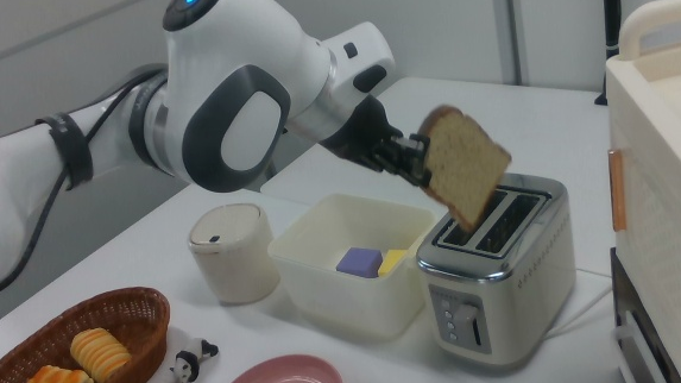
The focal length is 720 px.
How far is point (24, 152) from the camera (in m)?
0.593
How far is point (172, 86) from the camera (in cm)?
61.4
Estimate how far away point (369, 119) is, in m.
0.731
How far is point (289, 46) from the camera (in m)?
0.633
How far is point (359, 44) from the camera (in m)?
0.694
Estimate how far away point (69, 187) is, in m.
0.643
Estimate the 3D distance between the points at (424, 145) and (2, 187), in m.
0.406
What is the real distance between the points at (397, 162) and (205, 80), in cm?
26.5
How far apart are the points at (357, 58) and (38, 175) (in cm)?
29.9
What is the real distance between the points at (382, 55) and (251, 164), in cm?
16.4
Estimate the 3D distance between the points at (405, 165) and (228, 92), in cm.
26.5
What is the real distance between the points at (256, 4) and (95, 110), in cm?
18.2
